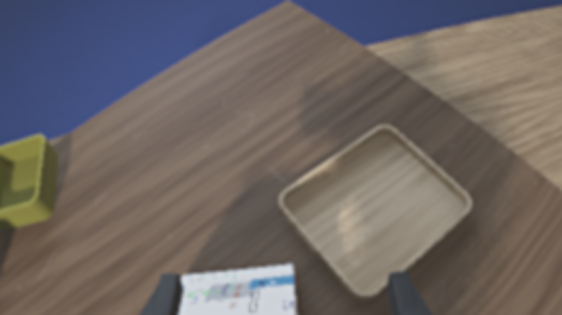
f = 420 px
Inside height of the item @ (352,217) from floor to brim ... 0.9 centimetres
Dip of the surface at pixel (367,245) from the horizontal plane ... 0°
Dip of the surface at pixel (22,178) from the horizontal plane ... 0°
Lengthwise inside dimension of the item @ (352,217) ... 10.0 centimetres
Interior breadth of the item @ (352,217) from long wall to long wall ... 8.7 centimetres
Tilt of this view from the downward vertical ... 35°
